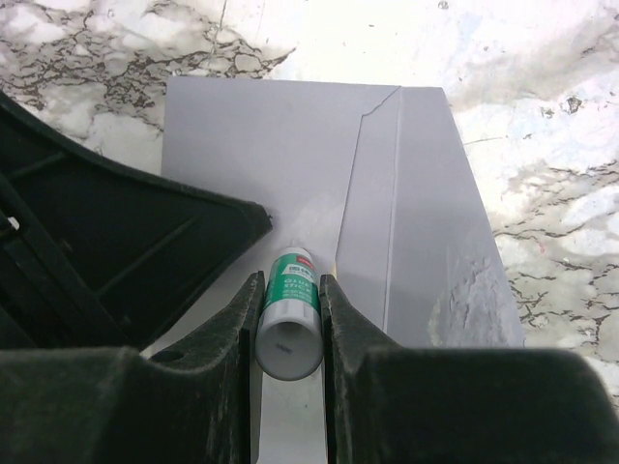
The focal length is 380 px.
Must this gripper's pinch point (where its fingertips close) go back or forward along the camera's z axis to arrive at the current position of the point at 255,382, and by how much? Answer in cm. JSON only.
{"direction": "back", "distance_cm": 4.0}

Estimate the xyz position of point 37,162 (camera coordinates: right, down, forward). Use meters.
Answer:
(-0.078, -0.020, 0.106)

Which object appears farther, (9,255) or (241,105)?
(241,105)

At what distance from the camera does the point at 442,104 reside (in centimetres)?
17.5

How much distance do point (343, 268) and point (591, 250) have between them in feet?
0.38

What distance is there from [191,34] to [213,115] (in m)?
0.04

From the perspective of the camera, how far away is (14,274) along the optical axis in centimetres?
9.7

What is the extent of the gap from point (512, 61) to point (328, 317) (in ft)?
0.50

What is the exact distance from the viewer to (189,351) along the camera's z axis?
0.08 meters

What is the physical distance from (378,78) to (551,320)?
138mm

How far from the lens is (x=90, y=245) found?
118 mm

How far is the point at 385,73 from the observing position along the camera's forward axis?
0.577ft

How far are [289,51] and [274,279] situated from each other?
0.11 meters

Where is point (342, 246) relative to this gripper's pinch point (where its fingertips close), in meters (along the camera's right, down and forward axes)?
(0.020, -0.014, 0.028)

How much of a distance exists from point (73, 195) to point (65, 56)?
4.38 inches

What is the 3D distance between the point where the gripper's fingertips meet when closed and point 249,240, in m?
0.03

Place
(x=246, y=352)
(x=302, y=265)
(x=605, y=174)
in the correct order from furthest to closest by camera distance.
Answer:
(x=605, y=174)
(x=302, y=265)
(x=246, y=352)

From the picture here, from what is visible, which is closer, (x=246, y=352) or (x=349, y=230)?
(x=246, y=352)

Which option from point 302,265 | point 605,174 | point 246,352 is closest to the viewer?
point 246,352

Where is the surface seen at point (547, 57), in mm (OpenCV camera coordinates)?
(108, -82, 172)

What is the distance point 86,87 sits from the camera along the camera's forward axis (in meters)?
0.18

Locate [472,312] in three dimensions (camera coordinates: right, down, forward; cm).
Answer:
(7.4, 3.6, 17.5)

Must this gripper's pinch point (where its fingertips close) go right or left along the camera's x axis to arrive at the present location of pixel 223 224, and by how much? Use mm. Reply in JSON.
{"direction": "left", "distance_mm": 30}

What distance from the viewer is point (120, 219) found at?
12.5 cm

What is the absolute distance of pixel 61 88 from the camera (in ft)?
0.60

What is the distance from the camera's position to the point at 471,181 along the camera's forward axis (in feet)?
0.57

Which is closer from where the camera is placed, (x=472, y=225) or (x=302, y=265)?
(x=302, y=265)
